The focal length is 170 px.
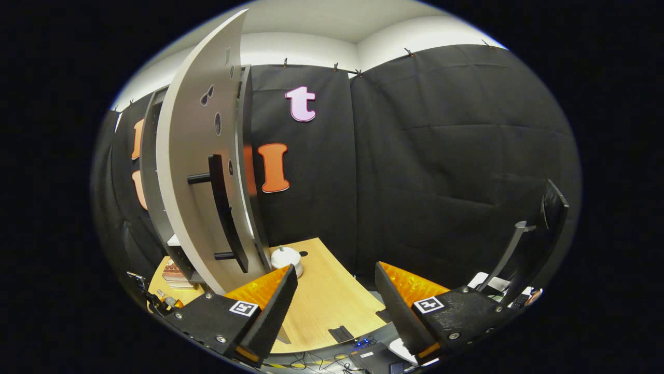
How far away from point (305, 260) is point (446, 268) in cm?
30.7

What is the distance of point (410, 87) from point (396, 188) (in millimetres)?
264

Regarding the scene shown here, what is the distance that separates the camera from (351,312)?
168 millimetres

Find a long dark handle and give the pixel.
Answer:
(223, 208)

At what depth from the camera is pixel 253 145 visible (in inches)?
13.18

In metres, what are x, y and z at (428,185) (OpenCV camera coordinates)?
(0.185, -0.012, 0.283)

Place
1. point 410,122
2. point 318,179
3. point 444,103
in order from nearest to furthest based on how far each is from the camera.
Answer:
point 444,103 → point 410,122 → point 318,179

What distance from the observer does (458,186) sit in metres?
0.226

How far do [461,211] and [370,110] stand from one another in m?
0.341

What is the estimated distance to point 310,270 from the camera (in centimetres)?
28.6

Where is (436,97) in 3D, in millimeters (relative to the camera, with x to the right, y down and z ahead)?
(194, -200, 219)

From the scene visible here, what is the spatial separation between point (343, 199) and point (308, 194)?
0.098m

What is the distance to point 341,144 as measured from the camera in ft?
1.376

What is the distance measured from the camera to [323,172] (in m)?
0.418

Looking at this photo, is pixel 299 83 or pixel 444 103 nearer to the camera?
pixel 444 103

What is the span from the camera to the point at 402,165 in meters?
0.329

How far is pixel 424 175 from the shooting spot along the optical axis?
287 mm

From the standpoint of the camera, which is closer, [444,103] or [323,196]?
[444,103]
